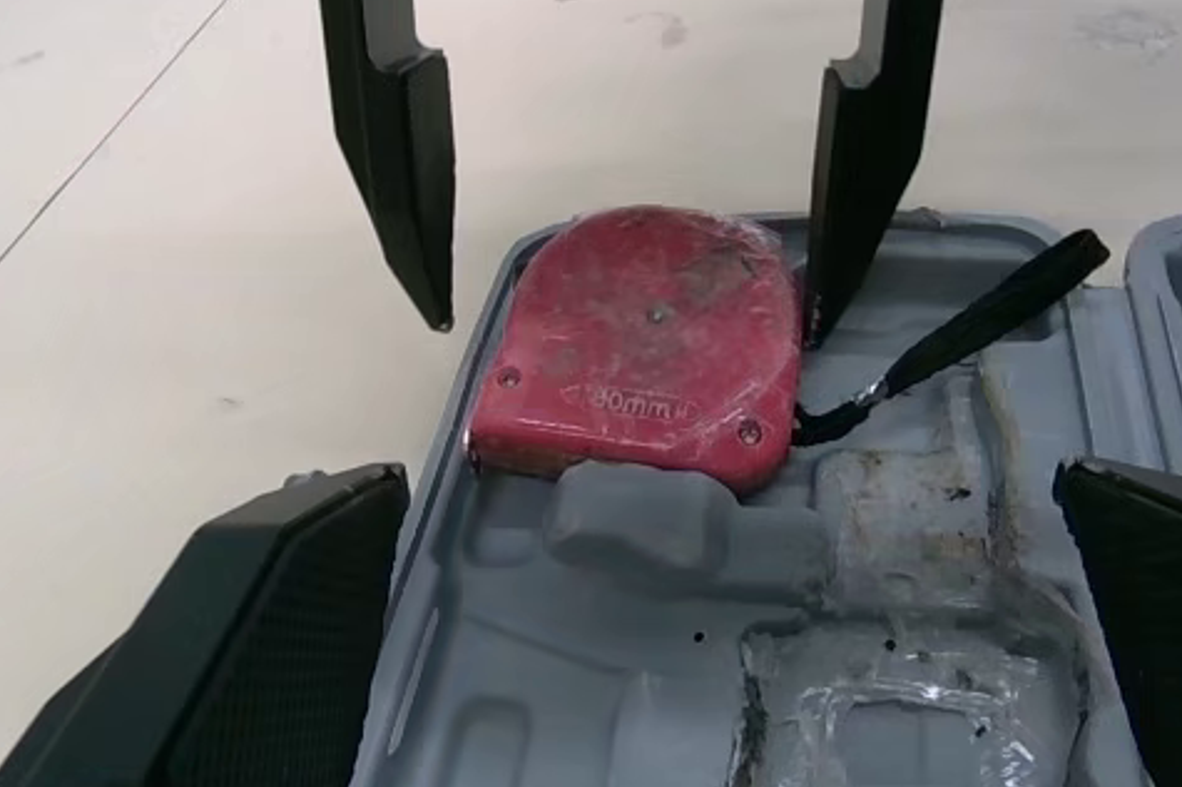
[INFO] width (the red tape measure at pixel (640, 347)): 2.3 in.
